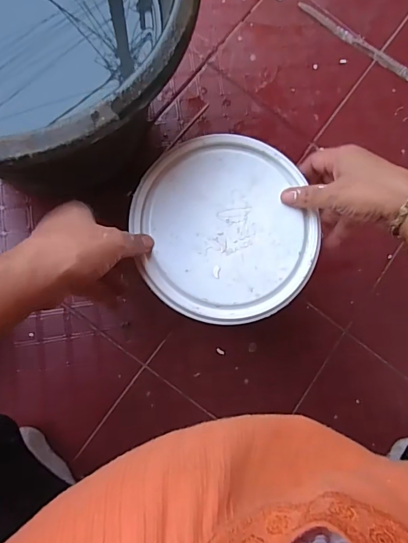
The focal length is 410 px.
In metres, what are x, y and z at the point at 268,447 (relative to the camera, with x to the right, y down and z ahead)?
(0.042, 0.112, 0.265)

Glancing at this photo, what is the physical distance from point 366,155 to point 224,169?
0.421 ft

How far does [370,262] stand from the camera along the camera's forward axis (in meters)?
0.579

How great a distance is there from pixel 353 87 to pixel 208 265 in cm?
42.3

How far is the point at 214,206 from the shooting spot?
1.249ft

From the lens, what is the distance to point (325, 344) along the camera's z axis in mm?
564

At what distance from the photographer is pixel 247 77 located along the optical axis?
590 mm

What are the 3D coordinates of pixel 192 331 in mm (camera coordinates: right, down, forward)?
(-15, 80, 556)

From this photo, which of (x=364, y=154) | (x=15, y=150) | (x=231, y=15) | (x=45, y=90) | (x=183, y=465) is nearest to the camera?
(x=183, y=465)

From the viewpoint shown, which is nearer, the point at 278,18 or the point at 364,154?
the point at 364,154

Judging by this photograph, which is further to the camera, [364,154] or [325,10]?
[325,10]

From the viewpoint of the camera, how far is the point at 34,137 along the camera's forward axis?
290mm

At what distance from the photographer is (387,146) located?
0.602 meters

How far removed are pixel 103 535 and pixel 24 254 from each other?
0.553 ft

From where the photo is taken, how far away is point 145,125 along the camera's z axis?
0.569 meters

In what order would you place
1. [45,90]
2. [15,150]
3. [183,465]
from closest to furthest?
[183,465] < [15,150] < [45,90]

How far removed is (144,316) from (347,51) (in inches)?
19.77

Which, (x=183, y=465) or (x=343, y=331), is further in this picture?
(x=343, y=331)

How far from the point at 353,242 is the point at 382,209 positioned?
0.269 meters

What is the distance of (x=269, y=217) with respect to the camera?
0.384m

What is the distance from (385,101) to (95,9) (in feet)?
1.425

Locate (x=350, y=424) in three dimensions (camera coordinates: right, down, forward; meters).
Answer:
(0.201, 0.210, 0.559)

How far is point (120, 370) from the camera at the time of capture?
54.2cm
